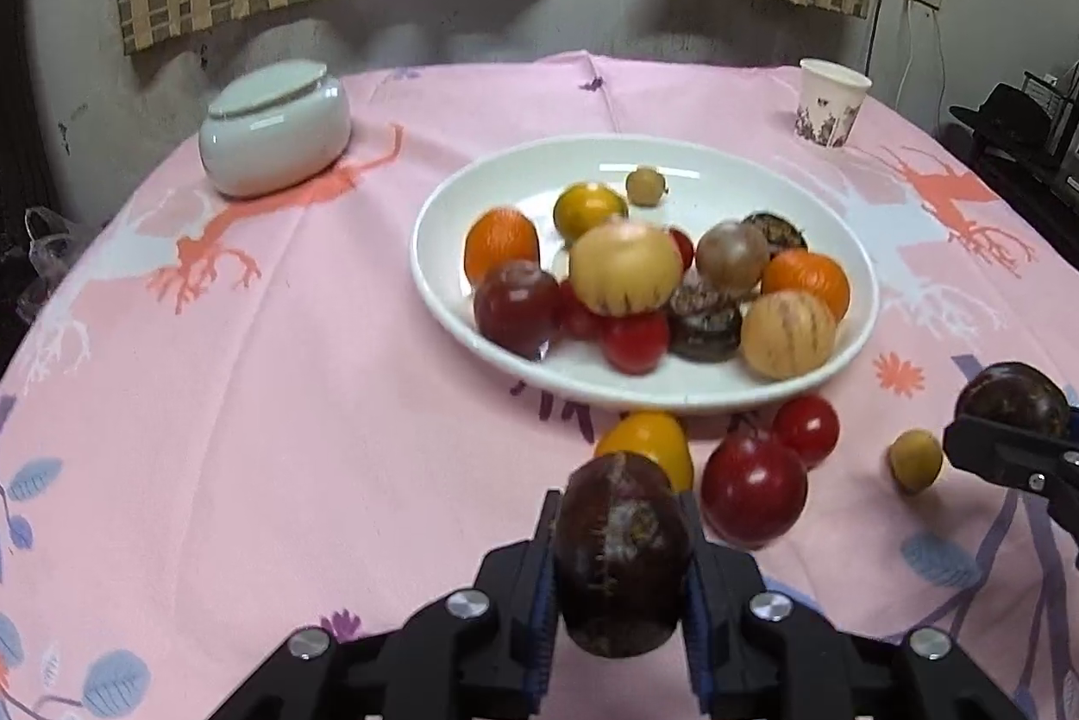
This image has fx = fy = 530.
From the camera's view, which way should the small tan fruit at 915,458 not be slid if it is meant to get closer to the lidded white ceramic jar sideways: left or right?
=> right
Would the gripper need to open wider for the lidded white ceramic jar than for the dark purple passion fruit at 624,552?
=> yes
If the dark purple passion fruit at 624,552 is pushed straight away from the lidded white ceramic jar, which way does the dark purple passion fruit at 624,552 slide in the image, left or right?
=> right
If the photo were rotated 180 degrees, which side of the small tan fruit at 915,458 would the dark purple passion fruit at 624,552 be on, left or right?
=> right
